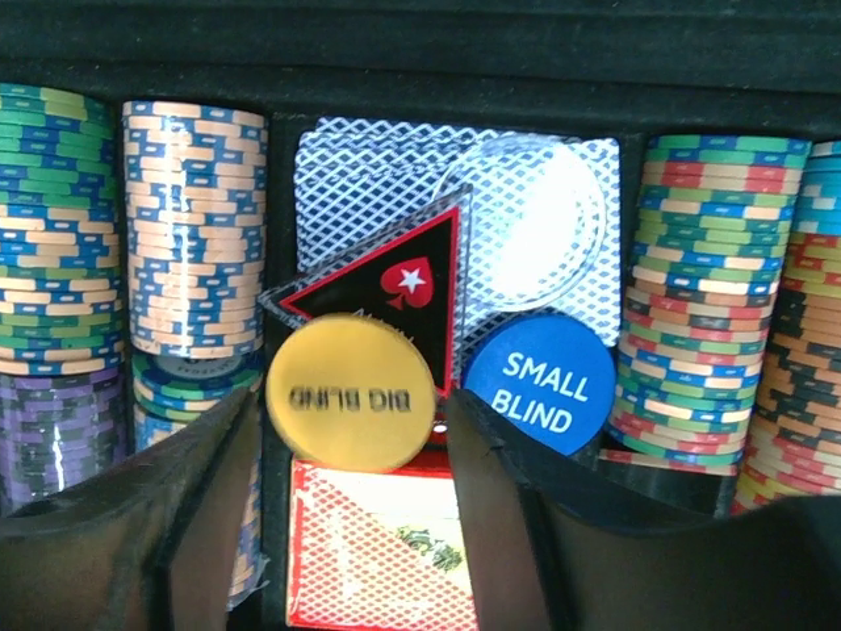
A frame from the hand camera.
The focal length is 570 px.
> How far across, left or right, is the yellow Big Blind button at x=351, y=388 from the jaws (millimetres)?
left 1 mm
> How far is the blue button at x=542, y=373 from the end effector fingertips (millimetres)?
60 mm
